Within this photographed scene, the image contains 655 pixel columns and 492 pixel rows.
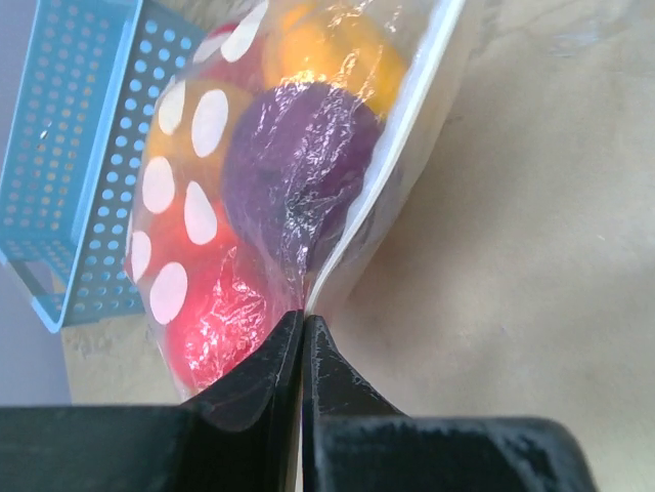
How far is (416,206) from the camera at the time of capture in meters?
0.27

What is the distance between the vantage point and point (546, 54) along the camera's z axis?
227 millimetres

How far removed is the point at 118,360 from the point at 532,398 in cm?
41.6

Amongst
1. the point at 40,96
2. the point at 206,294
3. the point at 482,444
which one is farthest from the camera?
the point at 40,96

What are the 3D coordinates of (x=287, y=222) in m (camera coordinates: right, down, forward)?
(-0.014, -0.008, 0.148)

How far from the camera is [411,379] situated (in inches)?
10.42

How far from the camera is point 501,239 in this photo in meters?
0.24

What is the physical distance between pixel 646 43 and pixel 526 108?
5.6 cm

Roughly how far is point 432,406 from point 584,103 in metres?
0.18

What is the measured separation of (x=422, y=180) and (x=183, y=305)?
0.16 metres

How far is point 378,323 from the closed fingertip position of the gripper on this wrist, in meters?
0.14

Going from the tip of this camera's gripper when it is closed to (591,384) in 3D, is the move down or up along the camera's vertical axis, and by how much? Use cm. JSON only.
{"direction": "down", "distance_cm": 4.1}

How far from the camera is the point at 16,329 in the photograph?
543 mm

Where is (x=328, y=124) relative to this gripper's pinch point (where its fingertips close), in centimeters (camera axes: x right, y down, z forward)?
(0.7, -6.6, 0.0)

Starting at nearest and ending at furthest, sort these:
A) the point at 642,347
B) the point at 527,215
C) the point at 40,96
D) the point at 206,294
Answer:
the point at 206,294
the point at 642,347
the point at 527,215
the point at 40,96

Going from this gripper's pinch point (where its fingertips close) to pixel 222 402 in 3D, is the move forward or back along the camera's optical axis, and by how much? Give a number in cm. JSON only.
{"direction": "back", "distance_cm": 7.3}

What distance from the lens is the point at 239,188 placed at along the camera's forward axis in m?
0.16

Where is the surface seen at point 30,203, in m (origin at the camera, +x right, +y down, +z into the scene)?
(-0.339, -0.048, 0.500)

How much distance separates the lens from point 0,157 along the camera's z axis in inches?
24.87

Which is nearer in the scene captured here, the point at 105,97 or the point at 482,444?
the point at 482,444

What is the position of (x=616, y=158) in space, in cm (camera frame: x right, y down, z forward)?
(13.6, -4.1, 20.6)

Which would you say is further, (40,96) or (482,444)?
(40,96)

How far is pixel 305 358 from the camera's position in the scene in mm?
104

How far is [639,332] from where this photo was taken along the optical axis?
0.20 meters

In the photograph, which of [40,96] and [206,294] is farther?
[40,96]

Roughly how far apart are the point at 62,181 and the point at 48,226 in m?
0.06
